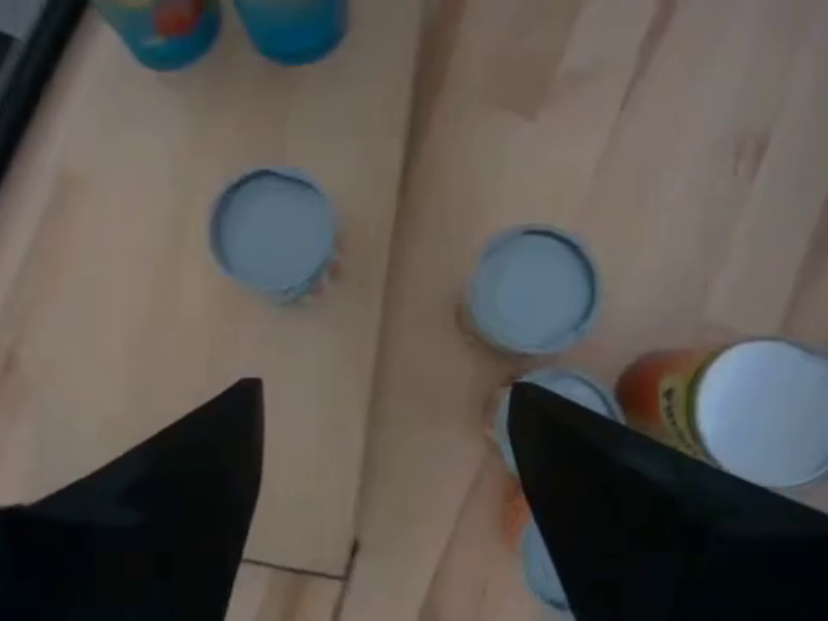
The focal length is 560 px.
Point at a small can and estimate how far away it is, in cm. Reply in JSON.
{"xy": [528, 311], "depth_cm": 27.8}
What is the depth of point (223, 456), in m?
0.078
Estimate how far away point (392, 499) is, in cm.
34.8
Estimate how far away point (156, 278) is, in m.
0.335
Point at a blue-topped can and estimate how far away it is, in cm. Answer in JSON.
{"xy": [295, 26], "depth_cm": 31.8}
